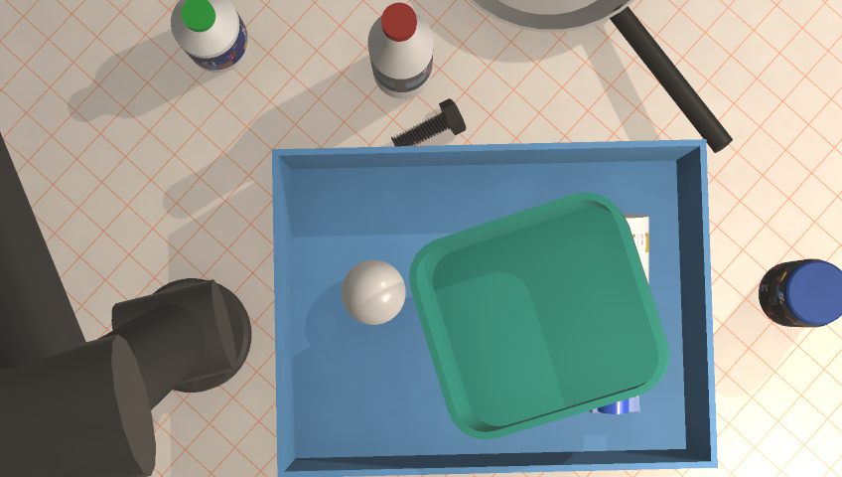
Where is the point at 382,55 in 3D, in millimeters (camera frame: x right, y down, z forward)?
(-34, -164, 1220)

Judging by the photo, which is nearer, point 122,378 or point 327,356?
point 122,378

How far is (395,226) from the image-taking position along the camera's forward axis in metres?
1.368

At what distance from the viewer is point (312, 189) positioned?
4.494 feet

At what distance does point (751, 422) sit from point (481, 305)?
0.312 m

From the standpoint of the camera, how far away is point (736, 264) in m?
1.369

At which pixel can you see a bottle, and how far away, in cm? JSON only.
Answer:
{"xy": [210, 33], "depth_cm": 127.1}

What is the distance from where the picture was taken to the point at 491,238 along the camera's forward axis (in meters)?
1.272

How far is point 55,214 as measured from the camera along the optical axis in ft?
4.499

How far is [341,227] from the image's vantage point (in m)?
1.368

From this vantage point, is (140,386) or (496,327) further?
(496,327)

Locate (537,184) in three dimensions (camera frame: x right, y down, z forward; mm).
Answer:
(117, -54, 1370)

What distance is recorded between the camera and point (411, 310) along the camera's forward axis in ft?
4.472

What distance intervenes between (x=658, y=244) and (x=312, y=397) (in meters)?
0.379

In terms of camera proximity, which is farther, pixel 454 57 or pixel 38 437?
pixel 454 57

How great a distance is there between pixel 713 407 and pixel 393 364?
1.043 feet

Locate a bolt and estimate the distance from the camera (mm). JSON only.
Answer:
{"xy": [434, 125], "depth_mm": 1356}

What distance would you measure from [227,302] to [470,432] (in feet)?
0.953

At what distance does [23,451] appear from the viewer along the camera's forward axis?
0.761 m
